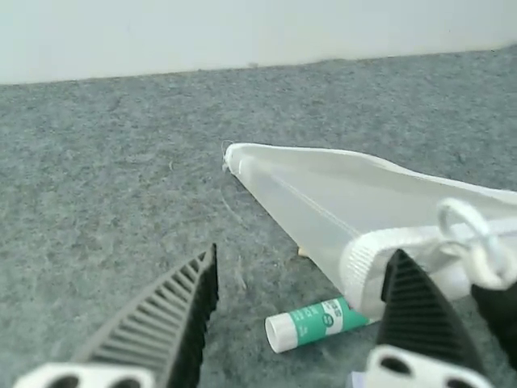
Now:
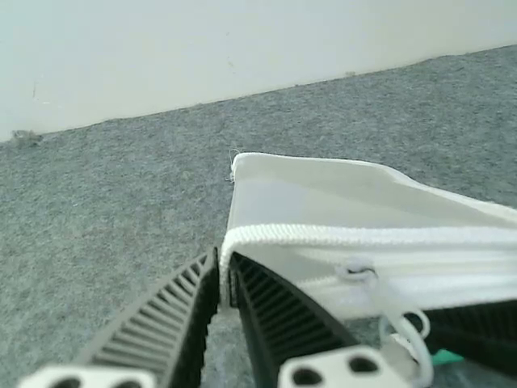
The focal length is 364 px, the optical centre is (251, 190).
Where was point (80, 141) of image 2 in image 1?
out of view
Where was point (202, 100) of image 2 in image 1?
[96, 74]
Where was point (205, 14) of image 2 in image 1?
out of view
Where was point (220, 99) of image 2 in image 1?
[116, 75]
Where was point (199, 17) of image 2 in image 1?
out of view
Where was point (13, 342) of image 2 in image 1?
out of view
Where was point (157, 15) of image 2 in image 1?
out of view
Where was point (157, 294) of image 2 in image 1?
on the gripper
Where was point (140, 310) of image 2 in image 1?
on the gripper
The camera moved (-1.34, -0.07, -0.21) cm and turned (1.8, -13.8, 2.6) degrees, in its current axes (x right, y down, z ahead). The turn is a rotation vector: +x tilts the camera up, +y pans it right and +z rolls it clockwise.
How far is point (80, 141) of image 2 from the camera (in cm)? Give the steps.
Same point in image 1: out of view, so can't triangulate
Depth by eye ≈ 36.7 cm
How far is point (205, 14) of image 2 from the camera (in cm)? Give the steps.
Same point in image 1: out of view, so can't triangulate
Depth by eye ≈ 36.7 cm
